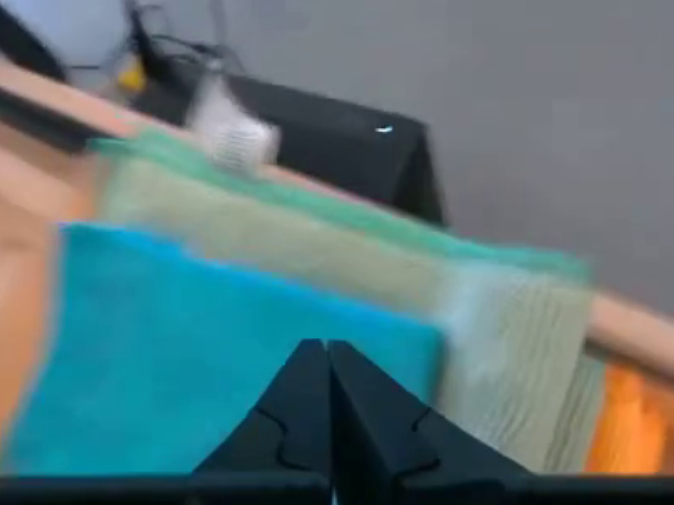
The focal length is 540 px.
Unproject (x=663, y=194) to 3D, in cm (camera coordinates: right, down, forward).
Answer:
(56.2, -10.0, 99.8)

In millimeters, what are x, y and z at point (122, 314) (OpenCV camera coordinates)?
(-80, 23, 193)

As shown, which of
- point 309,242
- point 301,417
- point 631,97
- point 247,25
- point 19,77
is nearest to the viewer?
point 301,417

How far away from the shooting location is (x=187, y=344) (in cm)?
18.3

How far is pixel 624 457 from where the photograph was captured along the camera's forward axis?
0.487ft

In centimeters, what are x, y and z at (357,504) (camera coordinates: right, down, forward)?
(0.3, 3.6, 7.8)

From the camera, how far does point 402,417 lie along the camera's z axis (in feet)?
0.24

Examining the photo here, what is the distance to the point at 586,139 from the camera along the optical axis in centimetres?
106.7

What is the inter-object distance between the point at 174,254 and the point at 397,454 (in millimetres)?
143

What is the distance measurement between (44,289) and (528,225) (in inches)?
35.58

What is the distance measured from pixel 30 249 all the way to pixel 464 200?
35.05 inches

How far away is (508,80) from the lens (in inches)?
45.15

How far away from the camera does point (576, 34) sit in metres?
1.14

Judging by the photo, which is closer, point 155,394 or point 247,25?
point 155,394

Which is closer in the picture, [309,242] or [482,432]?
[482,432]

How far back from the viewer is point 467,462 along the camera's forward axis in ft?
0.20

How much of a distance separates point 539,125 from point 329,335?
1.06m

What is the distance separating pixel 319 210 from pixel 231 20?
1.35 m

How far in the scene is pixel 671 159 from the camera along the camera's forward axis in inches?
39.90

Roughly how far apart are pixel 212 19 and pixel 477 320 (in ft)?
4.74

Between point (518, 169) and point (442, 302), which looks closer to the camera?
point (442, 302)

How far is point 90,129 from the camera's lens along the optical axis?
1.036ft

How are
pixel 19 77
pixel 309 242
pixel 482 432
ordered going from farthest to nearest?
1. pixel 19 77
2. pixel 309 242
3. pixel 482 432
